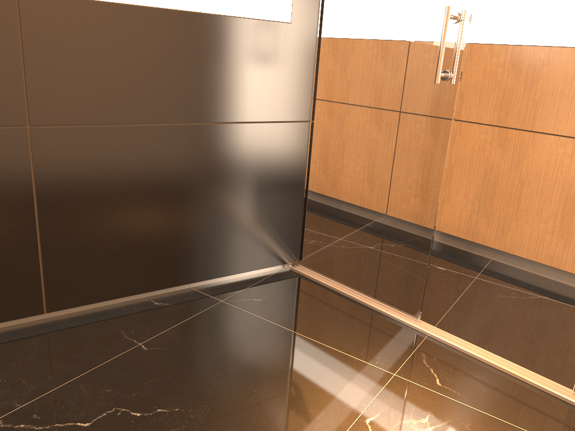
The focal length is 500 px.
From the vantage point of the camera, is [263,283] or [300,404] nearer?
[300,404]

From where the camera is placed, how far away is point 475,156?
346cm

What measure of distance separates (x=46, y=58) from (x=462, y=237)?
288cm

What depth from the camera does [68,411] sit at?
182cm

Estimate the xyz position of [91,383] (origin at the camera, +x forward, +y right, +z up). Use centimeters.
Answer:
(197, -78, -67)

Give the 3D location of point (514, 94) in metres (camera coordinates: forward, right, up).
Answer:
(3.21, 1.46, 0.78)

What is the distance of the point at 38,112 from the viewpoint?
208cm

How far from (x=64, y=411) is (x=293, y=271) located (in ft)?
5.27

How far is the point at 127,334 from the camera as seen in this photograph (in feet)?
7.63

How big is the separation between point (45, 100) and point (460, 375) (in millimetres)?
2139

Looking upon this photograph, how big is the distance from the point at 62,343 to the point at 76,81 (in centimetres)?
115

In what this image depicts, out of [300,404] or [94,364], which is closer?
[300,404]

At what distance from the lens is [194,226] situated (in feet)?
8.72

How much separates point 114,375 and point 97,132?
1058 mm

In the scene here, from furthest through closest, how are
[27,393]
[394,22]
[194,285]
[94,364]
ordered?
[194,285] > [394,22] > [94,364] > [27,393]

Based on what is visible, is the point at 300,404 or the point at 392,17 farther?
the point at 392,17

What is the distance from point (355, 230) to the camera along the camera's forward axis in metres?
2.77

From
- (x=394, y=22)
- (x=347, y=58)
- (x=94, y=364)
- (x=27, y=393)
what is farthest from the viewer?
(x=347, y=58)

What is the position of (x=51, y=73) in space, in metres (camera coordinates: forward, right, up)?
(2.06, -0.98, 0.59)

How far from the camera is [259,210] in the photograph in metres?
2.86

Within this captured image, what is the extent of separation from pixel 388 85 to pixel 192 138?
3.32 feet

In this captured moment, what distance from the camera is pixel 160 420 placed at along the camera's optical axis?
181cm

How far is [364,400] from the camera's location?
78.4 inches
